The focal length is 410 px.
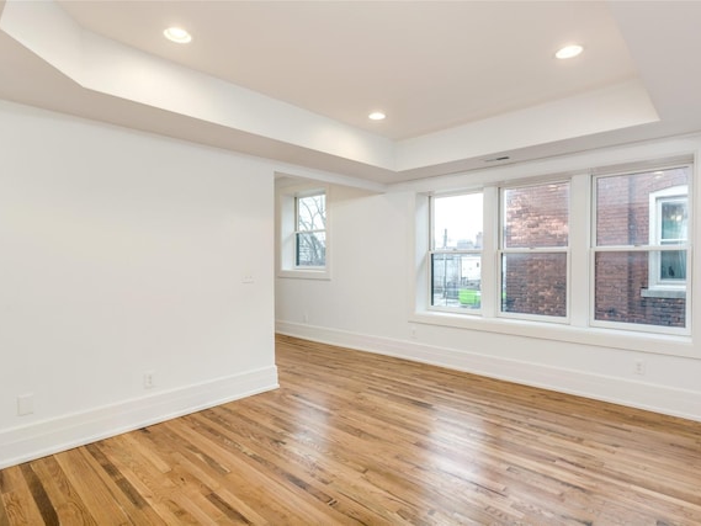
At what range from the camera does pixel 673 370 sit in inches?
135

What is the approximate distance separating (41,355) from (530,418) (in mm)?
3651

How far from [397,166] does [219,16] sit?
2.74m

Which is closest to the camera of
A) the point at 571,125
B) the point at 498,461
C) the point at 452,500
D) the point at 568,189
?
the point at 452,500

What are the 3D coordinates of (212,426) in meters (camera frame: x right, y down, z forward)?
(-1.07, 1.27, 3.15)

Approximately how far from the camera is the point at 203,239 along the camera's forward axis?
3.60 metres

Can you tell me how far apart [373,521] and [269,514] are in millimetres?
538

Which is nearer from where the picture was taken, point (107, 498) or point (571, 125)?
point (107, 498)

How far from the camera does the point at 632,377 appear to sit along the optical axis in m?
3.62

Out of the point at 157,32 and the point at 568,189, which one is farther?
the point at 568,189

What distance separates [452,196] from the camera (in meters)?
5.17

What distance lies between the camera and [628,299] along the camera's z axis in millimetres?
3848

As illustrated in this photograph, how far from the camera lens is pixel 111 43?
251 centimetres

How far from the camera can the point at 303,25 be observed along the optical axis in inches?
92.3

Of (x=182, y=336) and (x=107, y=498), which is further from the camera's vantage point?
(x=182, y=336)

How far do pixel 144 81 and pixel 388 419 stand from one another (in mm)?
3035

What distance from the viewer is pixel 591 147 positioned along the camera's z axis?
3.73 metres

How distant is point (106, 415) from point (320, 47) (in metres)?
3.00

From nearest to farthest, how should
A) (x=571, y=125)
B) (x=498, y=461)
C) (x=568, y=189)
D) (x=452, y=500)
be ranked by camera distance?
(x=452, y=500) < (x=498, y=461) < (x=571, y=125) < (x=568, y=189)

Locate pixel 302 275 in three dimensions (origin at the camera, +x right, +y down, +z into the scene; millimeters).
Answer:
(-777, 200, 6551)

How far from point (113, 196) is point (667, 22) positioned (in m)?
3.46

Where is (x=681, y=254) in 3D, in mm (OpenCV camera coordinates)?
(2901, -75, 3568)

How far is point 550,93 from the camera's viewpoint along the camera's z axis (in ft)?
10.8
